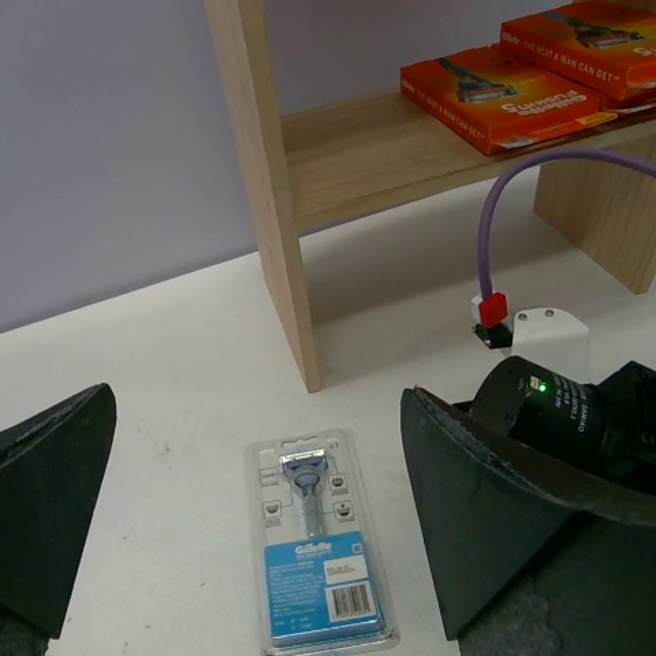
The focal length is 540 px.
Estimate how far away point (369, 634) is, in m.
0.385
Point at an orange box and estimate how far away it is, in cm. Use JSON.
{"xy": [506, 103], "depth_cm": 45.5}
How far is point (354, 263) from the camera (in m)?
0.709
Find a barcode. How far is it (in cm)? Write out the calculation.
Location: (349, 600)
Edge pixels: (330, 605), (372, 598)
Size in pixels = sqrt((372 - 330)**2 + (605 - 598)**2) = 43 px
Actual size ~ 3.1 cm
Depth = focal length * actual size / size in pixels = 540 * 3.1 / 43 = 38.9 cm
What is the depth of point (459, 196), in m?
0.781
